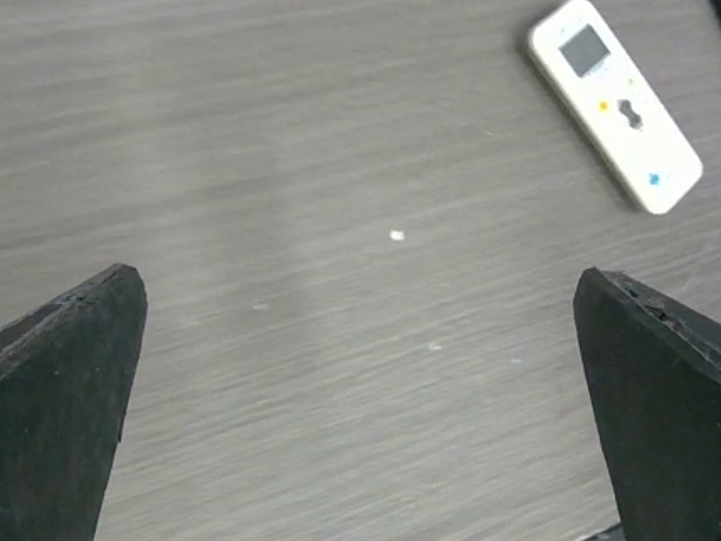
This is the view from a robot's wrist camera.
Tell me how long the remote control near [592, 73] is, end to end.
0.131 meters

